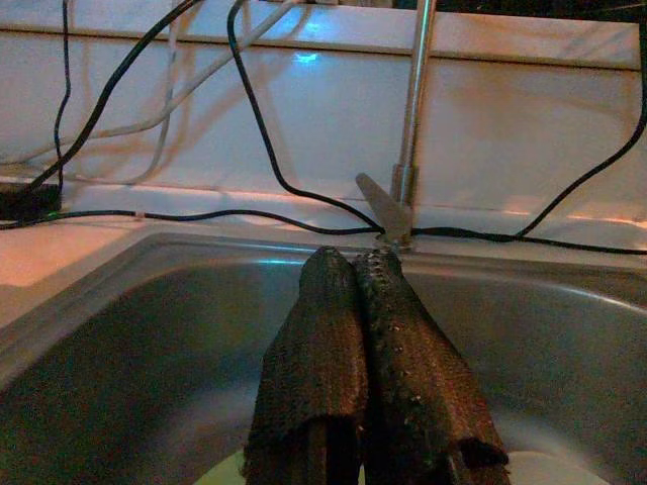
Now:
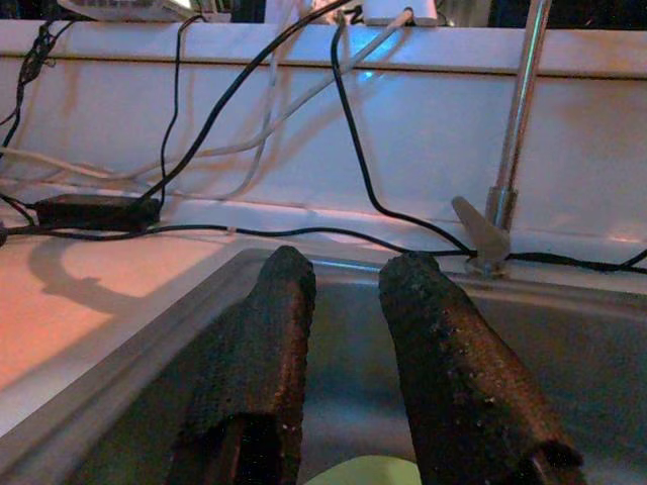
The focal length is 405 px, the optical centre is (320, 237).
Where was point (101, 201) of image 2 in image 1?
out of view
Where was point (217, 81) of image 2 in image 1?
[113, 56]
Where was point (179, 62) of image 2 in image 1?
[67, 34]
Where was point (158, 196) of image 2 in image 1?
[55, 181]
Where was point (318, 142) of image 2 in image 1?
[226, 122]
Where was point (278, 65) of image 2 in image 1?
[178, 40]
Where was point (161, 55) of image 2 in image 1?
[45, 25]
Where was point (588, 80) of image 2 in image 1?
[478, 62]
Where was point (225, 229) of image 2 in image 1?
[133, 215]
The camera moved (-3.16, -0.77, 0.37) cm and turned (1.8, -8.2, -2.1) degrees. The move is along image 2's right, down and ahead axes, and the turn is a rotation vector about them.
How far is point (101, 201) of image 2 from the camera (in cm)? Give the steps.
Same point in image 1: out of view, so can't triangulate
Depth by eye ≈ 47.0 cm
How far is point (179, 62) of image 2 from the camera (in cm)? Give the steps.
Same point in image 1: (67, 34)
Lens distortion: small
Without the rotation = (67, 34) rotated by (-1.8, 8.2, 2.1) degrees = (151, 56)
Disparity in x = 151 - 179 = -28 px
Pixels from centre = 151 - 320 = -169 px
Depth = (focal length × move right - pixels from centre × move ahead) / disparity = (405 × (-3.16) - (-169) × 0.37) / (-28) = (-1279.8 - (-62.53)) / (-28) = -1217.27 / (-28) = 43.5 cm
